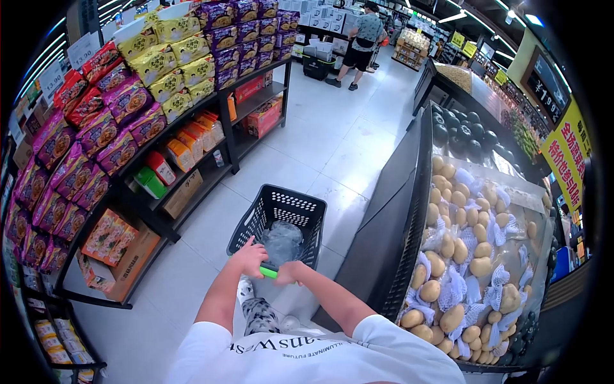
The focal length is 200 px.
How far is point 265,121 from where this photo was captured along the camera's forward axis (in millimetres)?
1657

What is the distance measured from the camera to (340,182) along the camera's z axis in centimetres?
178.2

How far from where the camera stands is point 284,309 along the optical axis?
123.0 cm

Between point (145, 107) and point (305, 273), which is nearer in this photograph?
point (305, 273)

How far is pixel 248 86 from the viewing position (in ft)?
4.534

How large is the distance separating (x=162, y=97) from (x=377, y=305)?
126.4 centimetres

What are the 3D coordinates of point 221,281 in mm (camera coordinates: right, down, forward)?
(-164, 171, 383)

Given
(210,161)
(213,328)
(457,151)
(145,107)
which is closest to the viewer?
(213,328)

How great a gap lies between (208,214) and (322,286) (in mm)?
1348

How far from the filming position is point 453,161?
68.1 cm

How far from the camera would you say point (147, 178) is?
2.907 ft

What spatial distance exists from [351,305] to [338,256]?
1101mm

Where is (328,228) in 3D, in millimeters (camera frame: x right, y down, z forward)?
(259, 211, 1588)

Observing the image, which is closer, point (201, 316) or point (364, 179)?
point (201, 316)

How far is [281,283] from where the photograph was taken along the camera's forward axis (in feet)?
1.716

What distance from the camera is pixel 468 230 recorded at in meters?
0.509

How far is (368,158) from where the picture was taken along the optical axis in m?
1.981

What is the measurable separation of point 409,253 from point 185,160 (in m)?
1.253

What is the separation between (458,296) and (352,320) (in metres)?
0.357

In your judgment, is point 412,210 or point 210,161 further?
point 210,161

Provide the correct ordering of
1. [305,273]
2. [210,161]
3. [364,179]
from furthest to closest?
[364,179], [210,161], [305,273]

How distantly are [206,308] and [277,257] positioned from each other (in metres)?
0.933

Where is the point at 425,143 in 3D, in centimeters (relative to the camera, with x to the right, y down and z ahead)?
(70.6, -32.7, 88.1)
